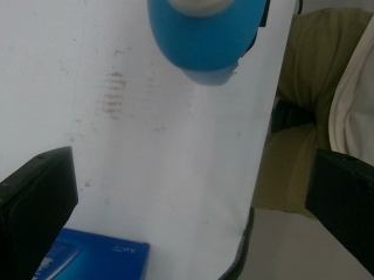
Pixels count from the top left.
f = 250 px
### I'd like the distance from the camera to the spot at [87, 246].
0.369 m.

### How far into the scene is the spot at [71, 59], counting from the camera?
0.379 m.

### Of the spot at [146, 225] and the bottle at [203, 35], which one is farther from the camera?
The spot at [146, 225].

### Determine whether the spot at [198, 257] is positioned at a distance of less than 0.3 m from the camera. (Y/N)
N.

